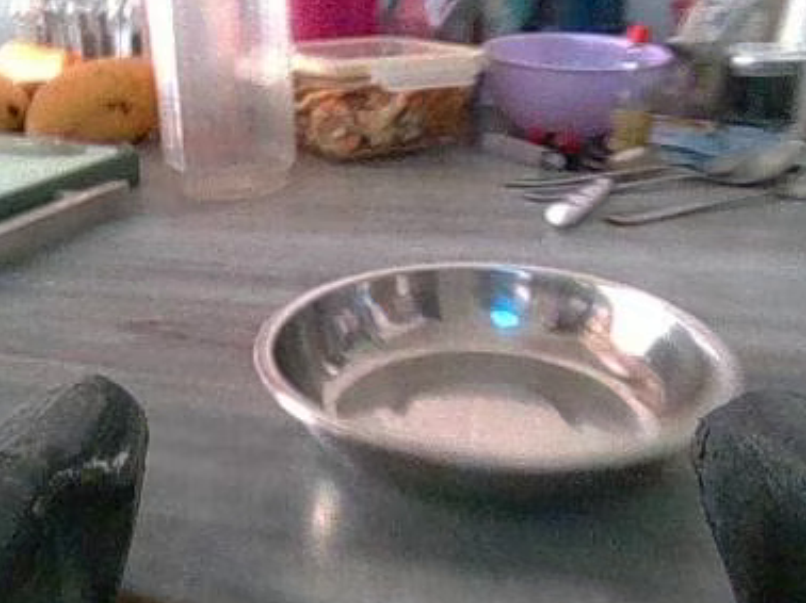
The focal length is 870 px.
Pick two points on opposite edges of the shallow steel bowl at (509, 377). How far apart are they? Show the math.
Real size ~ 12.7 cm
Opposite edges: (261, 377), (738, 377)
Size in the image = 738 - 261 = 477 px
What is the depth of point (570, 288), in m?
0.289
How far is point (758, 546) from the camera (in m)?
0.084
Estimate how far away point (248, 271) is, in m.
0.369
